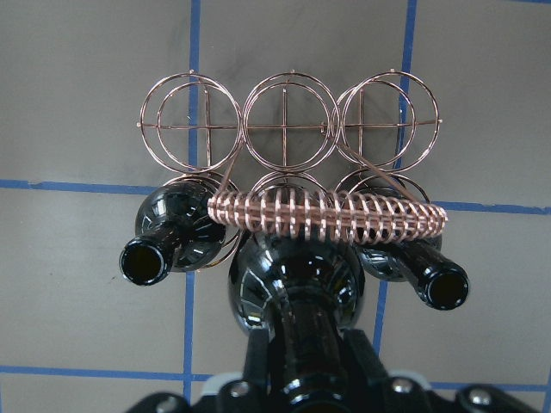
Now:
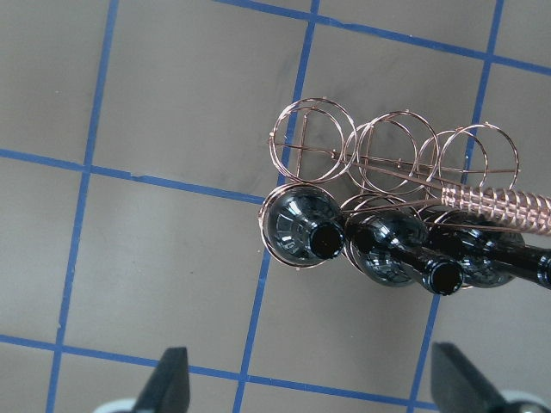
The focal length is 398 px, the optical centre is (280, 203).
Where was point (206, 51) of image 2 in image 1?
[81, 31]
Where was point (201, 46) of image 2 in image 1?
[74, 26]
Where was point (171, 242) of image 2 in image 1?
[86, 248]
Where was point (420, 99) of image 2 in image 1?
[337, 51]
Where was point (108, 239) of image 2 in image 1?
[20, 254]
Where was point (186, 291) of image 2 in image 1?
[111, 297]
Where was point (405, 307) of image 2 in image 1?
hidden
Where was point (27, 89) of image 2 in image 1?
out of view
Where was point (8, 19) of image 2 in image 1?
out of view
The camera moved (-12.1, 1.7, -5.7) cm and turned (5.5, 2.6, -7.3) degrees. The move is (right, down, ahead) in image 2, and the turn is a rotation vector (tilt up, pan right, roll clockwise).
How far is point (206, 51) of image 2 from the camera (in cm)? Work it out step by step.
Match in image 1: (81, 31)
Lens distortion: small
With the camera's turn undone = (81, 31) rotated by (-5.5, -2.6, 7.3) degrees = (87, 47)
Parallax in x = 87 - 206 = -119 px
Pixels from centre = 87 - 280 = -193 px
Depth = (focal length * move right - pixels from centre * move ahead) / parallax = (398 * (-12.1) - (-193) * (-5.7)) / (-119) = (-4815.8 - 1100.1) / (-119) = -5915.9 / (-119) = 49.7 cm
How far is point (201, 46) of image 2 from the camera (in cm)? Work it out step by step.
Match in image 1: (74, 26)
Lens distortion: small
With the camera's turn undone = (74, 26) rotated by (-5.5, -2.6, 7.3) degrees = (81, 41)
Parallax in x = 81 - 201 = -120 px
Pixels from centre = 81 - 280 = -199 px
Depth = (focal length * move right - pixels from centre * move ahead) / parallax = (398 * (-12.1) - (-199) * (-5.7)) / (-120) = (-4815.8 - 1134.3) / (-120) = -5950.1 / (-120) = 49.6 cm
